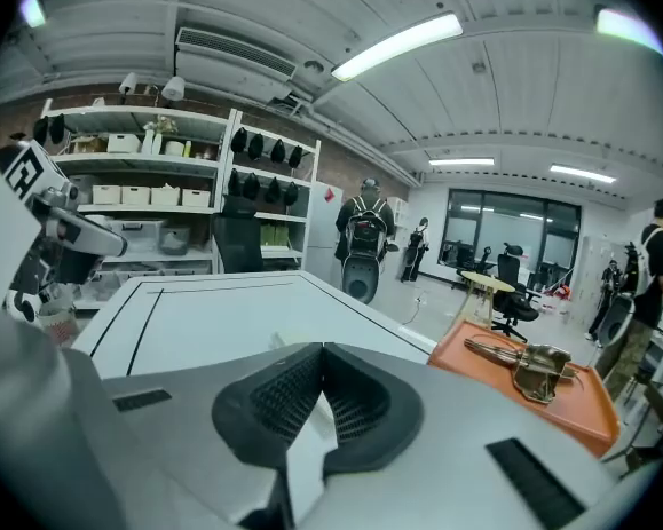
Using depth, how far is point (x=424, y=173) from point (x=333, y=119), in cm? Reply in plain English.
A straight line from point (x=424, y=173) to point (x=333, y=119) would be 304.7 centimeters long.
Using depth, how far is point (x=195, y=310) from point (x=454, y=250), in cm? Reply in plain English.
A straight line from point (x=195, y=310) to point (x=454, y=250) would be 512.2 centimeters long.
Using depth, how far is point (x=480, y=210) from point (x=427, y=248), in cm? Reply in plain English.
A straight line from point (x=480, y=210) to point (x=427, y=248) would be 193.1 centimeters long.
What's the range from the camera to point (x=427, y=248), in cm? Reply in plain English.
The z-distance from the camera to point (x=427, y=248) is 344.4 centimeters.
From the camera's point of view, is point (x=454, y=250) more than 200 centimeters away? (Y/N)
Y
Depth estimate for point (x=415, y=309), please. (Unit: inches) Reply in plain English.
The distance from the camera to point (x=415, y=309) is 90.6 inches.
